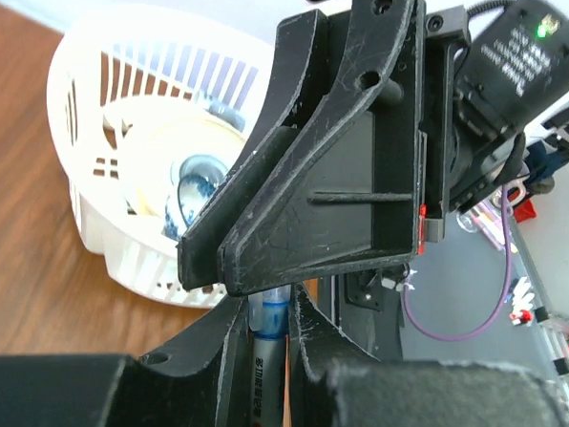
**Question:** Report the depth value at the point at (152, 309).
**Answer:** approximately 437mm

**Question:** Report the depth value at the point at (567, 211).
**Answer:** approximately 2405mm

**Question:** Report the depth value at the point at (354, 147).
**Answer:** approximately 129mm

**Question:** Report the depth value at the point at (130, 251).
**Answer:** approximately 353mm

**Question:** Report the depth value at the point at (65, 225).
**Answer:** approximately 448mm

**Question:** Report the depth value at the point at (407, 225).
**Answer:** approximately 134mm

